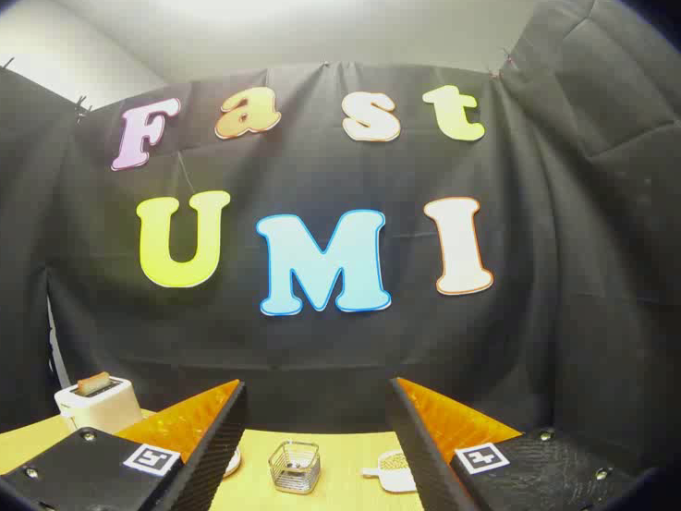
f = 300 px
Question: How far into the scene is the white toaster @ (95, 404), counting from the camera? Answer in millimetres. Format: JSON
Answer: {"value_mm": 397}

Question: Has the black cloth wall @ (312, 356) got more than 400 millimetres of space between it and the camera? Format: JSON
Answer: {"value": true}

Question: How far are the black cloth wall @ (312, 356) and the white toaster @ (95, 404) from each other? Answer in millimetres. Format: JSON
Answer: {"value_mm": 553}

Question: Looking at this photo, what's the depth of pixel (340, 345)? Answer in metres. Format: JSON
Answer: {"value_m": 0.734}

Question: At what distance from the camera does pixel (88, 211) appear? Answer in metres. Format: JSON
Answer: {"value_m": 0.827}

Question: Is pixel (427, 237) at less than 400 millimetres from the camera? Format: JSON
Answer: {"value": false}

